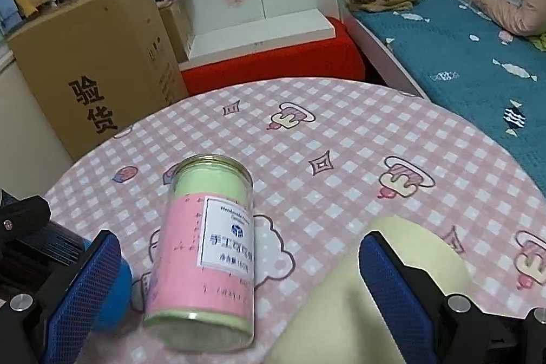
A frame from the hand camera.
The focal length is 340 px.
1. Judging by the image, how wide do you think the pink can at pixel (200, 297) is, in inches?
2.4
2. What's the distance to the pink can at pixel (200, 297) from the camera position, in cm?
16.6
